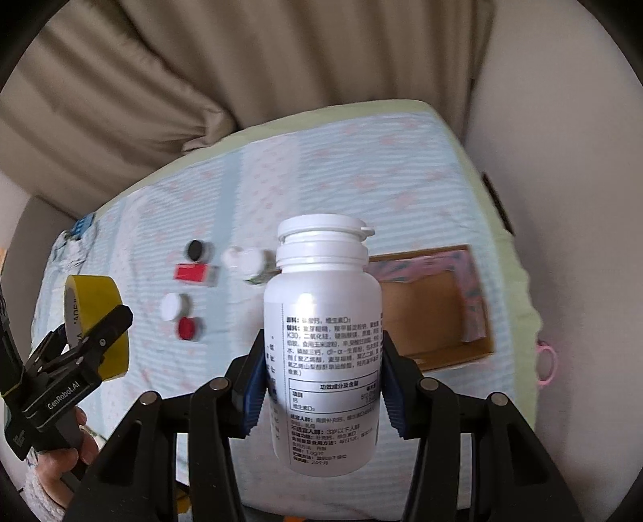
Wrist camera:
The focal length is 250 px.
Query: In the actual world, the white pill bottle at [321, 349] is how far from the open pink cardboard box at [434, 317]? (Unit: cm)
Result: 36.6
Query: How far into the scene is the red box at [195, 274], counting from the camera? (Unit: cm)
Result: 49.8
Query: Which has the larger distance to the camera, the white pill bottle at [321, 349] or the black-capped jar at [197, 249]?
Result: black-capped jar
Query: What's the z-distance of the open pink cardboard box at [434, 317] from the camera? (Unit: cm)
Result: 38.6
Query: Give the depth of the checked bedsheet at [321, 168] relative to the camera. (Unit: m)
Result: 0.549
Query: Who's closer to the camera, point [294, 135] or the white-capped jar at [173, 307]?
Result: white-capped jar at [173, 307]
